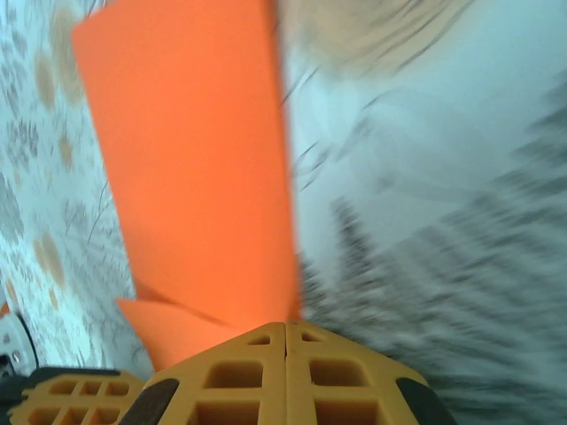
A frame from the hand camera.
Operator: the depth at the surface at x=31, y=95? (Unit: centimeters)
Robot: 20.3 centimeters from the camera.
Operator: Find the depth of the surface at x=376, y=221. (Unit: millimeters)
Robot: Its depth is about 69 millimeters.
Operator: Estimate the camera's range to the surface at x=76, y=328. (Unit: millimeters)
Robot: I'd estimate 265 millimeters.
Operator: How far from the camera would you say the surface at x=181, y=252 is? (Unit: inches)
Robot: Roughly 4.9 inches.
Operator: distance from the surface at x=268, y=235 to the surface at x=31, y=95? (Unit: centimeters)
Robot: About 19.7 centimeters apart.
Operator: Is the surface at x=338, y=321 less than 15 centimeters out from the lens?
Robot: Yes.
